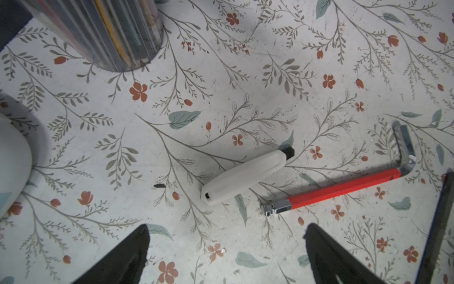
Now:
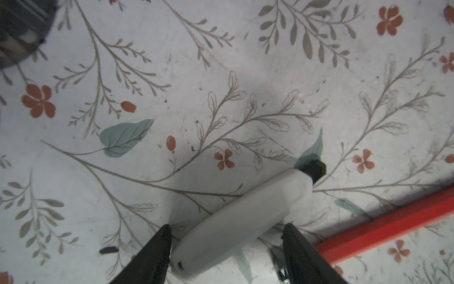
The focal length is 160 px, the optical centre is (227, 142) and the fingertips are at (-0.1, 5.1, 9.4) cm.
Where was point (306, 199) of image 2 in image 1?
[282, 167]
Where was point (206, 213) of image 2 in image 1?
[223, 170]
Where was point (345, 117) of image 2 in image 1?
[306, 126]
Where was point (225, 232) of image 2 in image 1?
[235, 178]
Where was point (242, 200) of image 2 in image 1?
[245, 164]
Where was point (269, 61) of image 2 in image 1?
[266, 91]
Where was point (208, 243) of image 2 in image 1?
[225, 183]
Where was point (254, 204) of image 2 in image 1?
[252, 166]
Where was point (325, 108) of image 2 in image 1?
[295, 120]
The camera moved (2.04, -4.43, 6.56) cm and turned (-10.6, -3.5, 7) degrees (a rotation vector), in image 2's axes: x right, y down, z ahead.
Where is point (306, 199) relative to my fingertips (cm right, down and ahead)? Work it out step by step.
Match in image 1: (282, 167)
Lens distortion: small
With the camera's turn undone = (282, 167) rotated by (10.6, 3.5, -7) degrees = (294, 130)
Disparity in y = 130 − 199 = -69 px
Pixels from centre = 130 − 142 = -12 px
Depth = (focal length × move down − pixels from centre × move ahead) ÷ disparity = (160 × (-4.43) − (-12) × 6.56) ÷ (-69) = (-708.8 − (-78.72)) ÷ (-69) = -630.08 ÷ (-69) = 9.1 cm
Right of the camera ≈ 4.5 cm
Down from the camera ≈ 3.1 cm
From the fingertips = (right, down, depth) − fingertips = (4.5, 3.1, 9.1) − (-0.1, 5.1, 9.4) = (4.6, -2.0, -0.3) cm
If I closed now, would that point be between the fingertips? no
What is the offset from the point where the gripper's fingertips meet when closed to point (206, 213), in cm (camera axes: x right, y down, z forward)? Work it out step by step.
Match in image 1: (223, 170)
Lens distortion: small
With the camera's turn undone = (223, 170) rotated by (10.6, 3.5, -7) degrees = (234, 140)
Disparity in y = 140 − 213 = -73 px
Pixels from centre = 140 − 142 = -2 px
Depth = (focal length × move down − pixels from centre × move ahead) ÷ disparity = (160 × (-4.43) − (-2) × 6.56) ÷ (-73) = (-708.8 − (-13.12)) ÷ (-73) = -695.68 ÷ (-73) = 9.5 cm
Right of the camera ≈ -1.2 cm
Down from the camera ≈ 4.0 cm
From the fingertips = (right, down, depth) − fingertips = (-1.2, 4.0, 9.5) − (-0.1, 5.1, 9.4) = (-1.1, -1.1, 0.1) cm
If I closed now, would that point be between the fingertips? maybe
